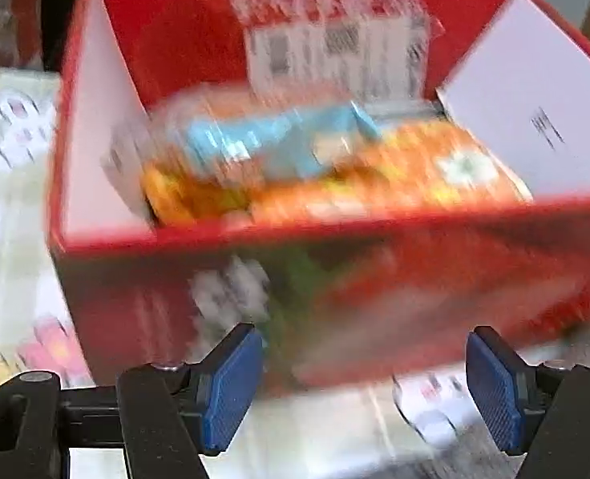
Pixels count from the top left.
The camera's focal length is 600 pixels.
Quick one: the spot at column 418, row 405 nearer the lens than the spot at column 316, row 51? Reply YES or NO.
YES
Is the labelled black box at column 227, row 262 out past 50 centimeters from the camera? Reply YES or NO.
not found
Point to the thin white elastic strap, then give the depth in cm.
not in this picture
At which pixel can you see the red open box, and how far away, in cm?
column 549, row 224, 22.7 centimeters
